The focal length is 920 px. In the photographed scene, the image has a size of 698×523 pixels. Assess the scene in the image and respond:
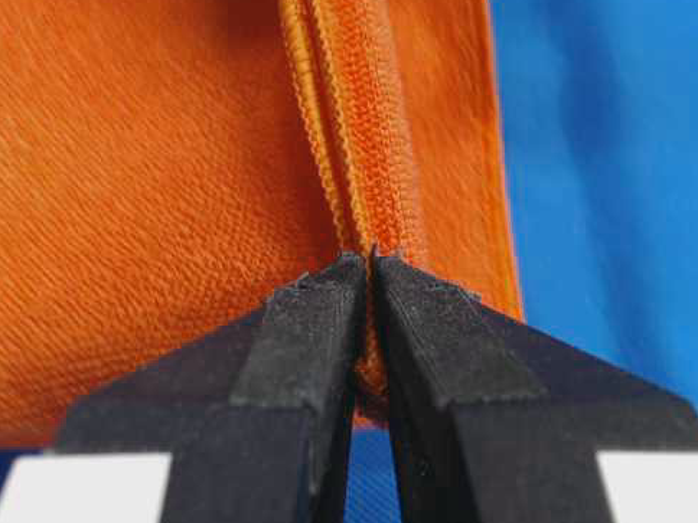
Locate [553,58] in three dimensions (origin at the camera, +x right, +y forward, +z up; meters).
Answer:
(0.054, 0.243, 0.054)

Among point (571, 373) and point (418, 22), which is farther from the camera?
point (418, 22)

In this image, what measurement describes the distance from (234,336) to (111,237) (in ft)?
0.283

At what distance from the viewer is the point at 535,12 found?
247 millimetres

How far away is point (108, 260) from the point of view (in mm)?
180

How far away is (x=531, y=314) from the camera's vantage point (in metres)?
0.215

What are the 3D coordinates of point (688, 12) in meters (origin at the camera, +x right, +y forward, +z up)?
(0.092, 0.249, 0.068)

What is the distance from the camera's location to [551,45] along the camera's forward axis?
244 mm

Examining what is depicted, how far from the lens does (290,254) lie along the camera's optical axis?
0.178 m

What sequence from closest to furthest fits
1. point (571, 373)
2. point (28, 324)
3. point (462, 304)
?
point (571, 373), point (462, 304), point (28, 324)

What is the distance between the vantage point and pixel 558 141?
23.3cm

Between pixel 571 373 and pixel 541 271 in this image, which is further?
pixel 541 271

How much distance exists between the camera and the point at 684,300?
21.9 cm

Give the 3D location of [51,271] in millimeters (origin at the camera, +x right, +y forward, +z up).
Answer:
(-59, 179, -2)

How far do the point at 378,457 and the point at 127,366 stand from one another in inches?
2.39

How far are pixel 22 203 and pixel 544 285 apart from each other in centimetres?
11.8

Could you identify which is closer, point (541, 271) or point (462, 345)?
point (462, 345)

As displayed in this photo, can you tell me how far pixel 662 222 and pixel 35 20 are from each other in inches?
6.05

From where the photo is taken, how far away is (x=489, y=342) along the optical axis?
100 millimetres

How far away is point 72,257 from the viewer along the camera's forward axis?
0.180m

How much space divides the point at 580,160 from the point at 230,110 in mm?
93

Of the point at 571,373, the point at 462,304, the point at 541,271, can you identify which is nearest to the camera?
the point at 571,373
